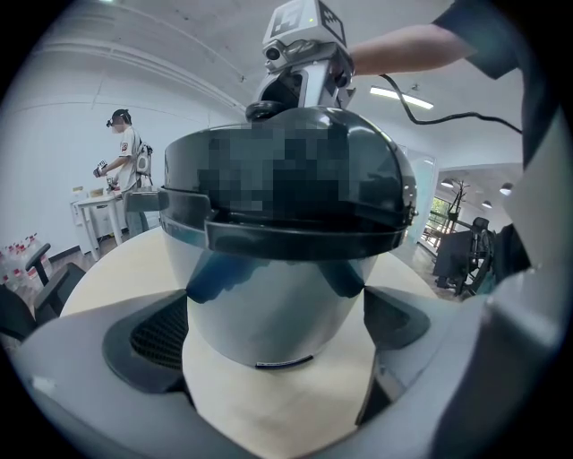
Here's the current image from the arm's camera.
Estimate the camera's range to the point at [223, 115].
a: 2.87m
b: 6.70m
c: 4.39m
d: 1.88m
a

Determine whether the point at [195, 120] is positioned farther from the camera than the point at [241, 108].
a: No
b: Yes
a

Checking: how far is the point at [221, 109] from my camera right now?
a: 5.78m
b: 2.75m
b

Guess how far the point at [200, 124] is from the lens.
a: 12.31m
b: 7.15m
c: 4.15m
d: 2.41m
d

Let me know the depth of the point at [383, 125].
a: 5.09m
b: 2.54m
b

